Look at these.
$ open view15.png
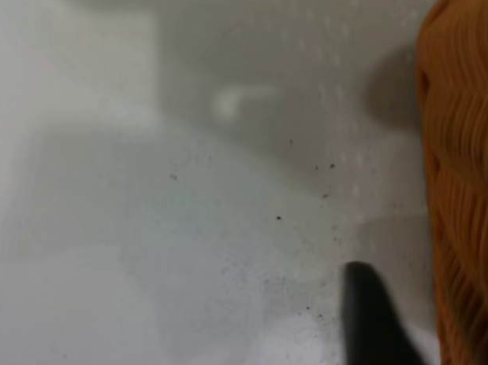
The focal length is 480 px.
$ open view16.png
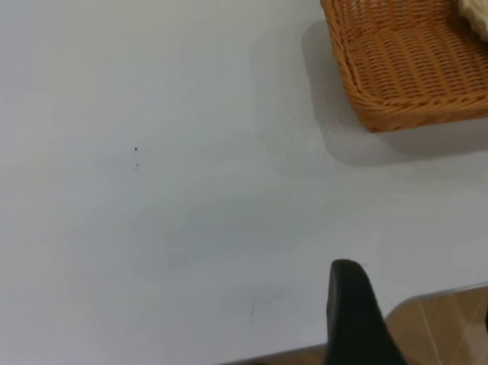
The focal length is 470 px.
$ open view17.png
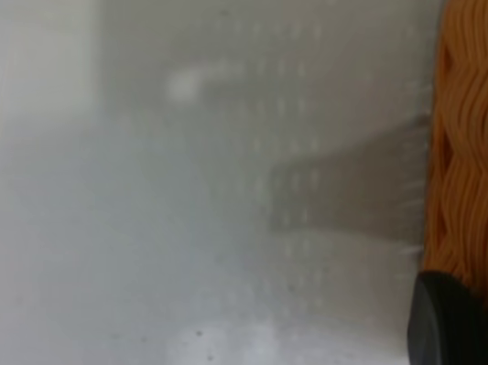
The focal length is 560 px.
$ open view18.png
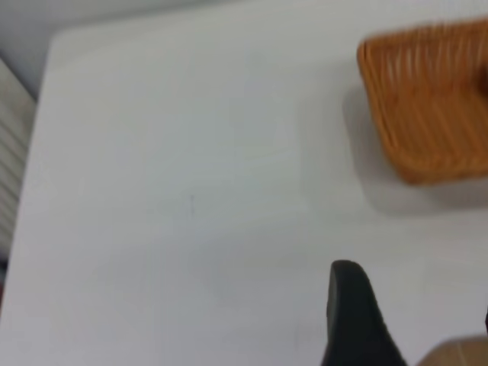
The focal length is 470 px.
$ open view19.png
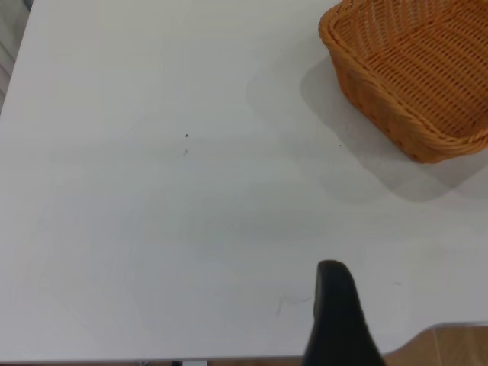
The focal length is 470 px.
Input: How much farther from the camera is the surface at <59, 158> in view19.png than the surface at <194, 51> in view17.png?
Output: 35.3 cm.
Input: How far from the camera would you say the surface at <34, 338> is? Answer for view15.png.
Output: 16.3 cm.
